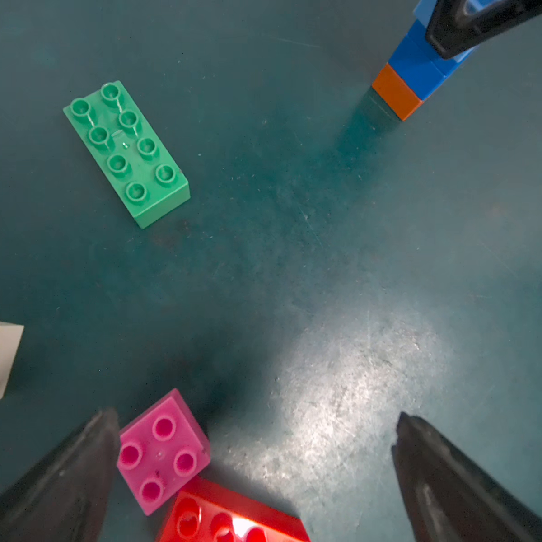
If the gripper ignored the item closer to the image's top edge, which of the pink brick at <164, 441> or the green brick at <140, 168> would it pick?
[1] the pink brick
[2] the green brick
[1]
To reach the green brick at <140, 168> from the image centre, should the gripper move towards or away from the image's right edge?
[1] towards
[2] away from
[2]
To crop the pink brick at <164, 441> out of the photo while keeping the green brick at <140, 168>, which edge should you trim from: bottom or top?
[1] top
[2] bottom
[2]
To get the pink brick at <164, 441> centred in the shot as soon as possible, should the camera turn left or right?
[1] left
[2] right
[1]
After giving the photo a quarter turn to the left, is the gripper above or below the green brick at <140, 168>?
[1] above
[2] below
[1]
